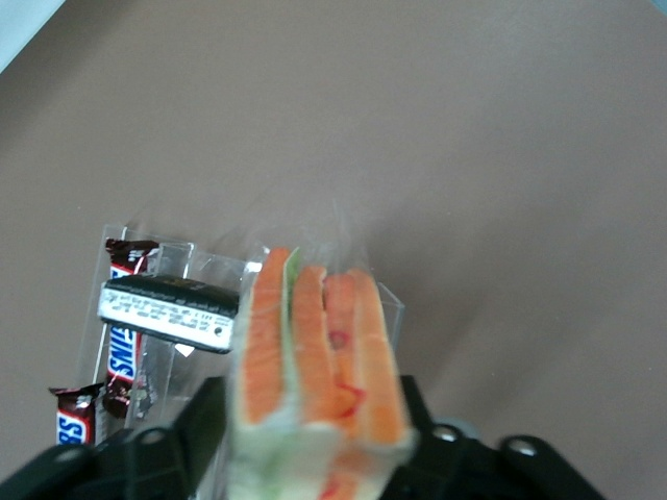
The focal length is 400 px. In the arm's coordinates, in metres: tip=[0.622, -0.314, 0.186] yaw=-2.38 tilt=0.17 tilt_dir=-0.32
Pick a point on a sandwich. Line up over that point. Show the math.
Sandwich: pixel (318, 355)
Going straight down, the gripper lands at: (312, 388)
Error right in the picture ≈ 0.006 m
Error up in the picture ≈ 0.019 m
Picture right, in the arm's axes = (cos(yaw), sin(yaw)) = (cos(-2.38), sin(-2.38)) = (-0.724, -0.690)
Picture up, in the arm's axes = (-sin(yaw), cos(yaw)) = (0.690, -0.724)
Move = error right · picture right + error up · picture up = 0.006 · (-0.724, -0.690) + 0.019 · (0.690, -0.724) = (0.009, -0.018) m
New position = tip + move = (0.622, -0.314) + (0.009, -0.018) = (0.631, -0.332) m
Distance to move = √(0.009² + (-0.018)²) = 0.02012 m
Lined up before moving (within 0.02 m)? 0.02012 ≥ 0.02, so no
